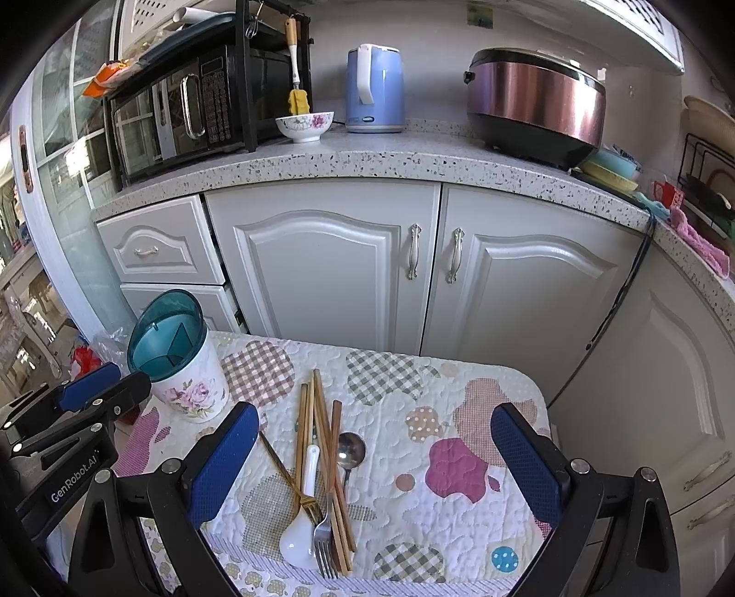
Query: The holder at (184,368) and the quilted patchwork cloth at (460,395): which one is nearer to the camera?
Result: holder
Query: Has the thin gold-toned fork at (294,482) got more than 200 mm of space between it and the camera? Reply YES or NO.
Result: YES
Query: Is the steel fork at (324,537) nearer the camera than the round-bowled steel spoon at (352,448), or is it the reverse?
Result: steel fork
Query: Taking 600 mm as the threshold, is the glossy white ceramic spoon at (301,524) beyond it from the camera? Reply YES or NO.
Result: NO
